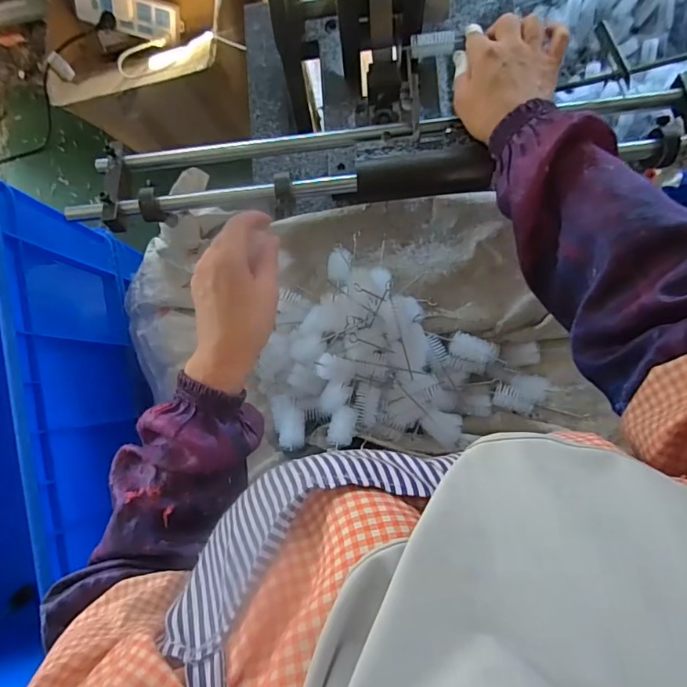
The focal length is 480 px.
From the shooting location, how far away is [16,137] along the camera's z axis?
1.32 metres

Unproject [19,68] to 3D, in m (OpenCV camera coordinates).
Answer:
(-0.910, -0.767, 1.317)

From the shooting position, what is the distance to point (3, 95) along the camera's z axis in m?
1.33

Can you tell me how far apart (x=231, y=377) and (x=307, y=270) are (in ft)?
0.75

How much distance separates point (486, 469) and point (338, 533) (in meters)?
0.07

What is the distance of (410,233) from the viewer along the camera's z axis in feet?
1.83

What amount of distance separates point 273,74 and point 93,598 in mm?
579

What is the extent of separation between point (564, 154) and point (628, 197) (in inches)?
2.35

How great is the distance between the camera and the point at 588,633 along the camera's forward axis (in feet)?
0.52

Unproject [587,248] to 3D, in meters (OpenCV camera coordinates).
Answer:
(0.173, -0.067, 0.361)

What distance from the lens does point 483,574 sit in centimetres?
18.1

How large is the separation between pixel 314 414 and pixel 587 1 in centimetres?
71.0

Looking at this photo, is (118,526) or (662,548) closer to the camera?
(662,548)

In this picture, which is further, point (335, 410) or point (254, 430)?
point (335, 410)

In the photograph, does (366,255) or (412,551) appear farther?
(366,255)

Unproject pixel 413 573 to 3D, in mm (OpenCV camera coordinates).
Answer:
(25, 85, 176)

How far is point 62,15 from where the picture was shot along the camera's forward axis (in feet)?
3.62

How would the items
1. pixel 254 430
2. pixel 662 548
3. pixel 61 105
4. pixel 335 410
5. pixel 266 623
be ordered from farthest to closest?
pixel 61 105, pixel 335 410, pixel 254 430, pixel 266 623, pixel 662 548

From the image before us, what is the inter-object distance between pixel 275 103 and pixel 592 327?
0.45 m

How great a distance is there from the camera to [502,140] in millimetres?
396

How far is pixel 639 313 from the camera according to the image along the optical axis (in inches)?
12.85

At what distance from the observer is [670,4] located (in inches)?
29.10

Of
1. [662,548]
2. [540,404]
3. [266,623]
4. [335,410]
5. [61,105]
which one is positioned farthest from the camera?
[61,105]
